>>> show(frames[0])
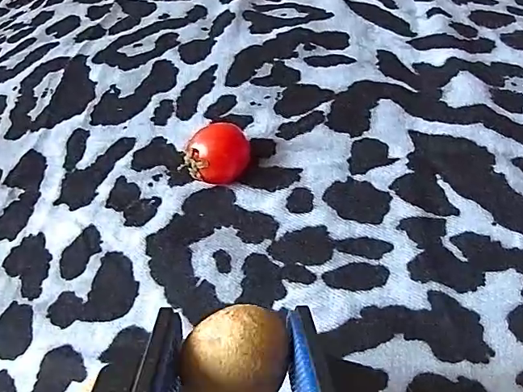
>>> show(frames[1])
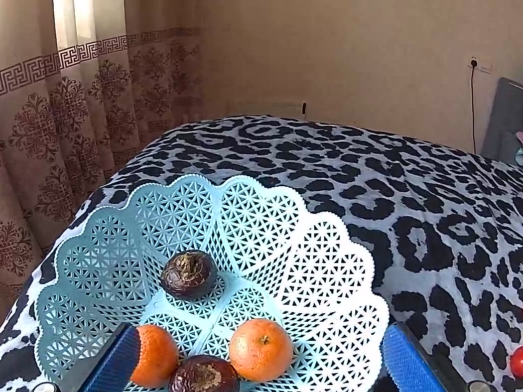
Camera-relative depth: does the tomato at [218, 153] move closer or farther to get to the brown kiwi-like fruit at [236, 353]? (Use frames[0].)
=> closer
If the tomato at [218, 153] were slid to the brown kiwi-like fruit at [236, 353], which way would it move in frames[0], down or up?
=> down
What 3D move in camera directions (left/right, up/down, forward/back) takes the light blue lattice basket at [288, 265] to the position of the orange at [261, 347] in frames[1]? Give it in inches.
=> left 0.9 in / down 1.6 in / back 2.8 in
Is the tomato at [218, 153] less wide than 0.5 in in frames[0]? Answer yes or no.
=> no
